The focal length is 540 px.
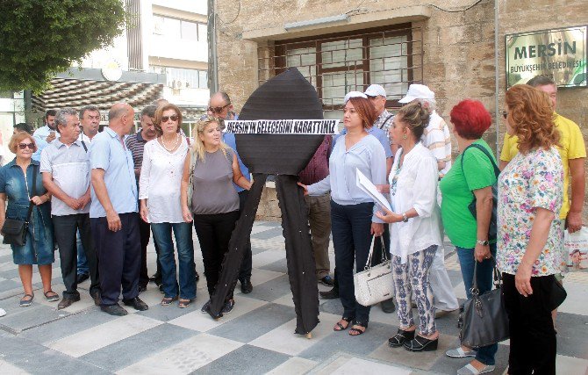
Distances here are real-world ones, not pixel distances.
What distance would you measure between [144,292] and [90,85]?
21.8 meters

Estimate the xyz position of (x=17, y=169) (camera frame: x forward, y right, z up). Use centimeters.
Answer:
(515, -263, 17)

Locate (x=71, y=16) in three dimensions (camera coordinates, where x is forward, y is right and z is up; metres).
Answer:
(11.20, -4.60, 3.54)

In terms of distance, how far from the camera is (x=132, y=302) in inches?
197

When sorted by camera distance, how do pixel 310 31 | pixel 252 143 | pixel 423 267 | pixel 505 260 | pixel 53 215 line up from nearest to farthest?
pixel 505 260 < pixel 423 267 < pixel 252 143 < pixel 53 215 < pixel 310 31

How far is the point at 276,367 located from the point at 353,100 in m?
2.00

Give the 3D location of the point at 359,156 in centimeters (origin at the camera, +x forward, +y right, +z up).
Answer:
(406, 49, 23)

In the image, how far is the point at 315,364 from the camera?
3643 millimetres

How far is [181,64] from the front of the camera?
1458 inches

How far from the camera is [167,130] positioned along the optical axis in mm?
4898

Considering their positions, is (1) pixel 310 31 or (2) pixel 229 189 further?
(1) pixel 310 31

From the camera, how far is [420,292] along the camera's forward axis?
3.62 m

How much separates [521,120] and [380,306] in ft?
7.92

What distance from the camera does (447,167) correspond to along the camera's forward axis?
4.83 metres

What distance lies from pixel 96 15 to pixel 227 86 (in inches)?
157

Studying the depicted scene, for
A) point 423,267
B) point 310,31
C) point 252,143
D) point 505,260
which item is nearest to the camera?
point 505,260

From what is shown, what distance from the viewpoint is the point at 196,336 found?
4.23 metres

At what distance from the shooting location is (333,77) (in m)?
9.03

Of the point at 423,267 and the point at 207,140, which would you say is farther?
the point at 207,140

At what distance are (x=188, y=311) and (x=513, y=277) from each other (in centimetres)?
294

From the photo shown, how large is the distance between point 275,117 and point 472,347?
216 cm

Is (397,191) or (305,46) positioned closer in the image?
(397,191)

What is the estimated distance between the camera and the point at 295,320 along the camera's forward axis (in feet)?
14.9
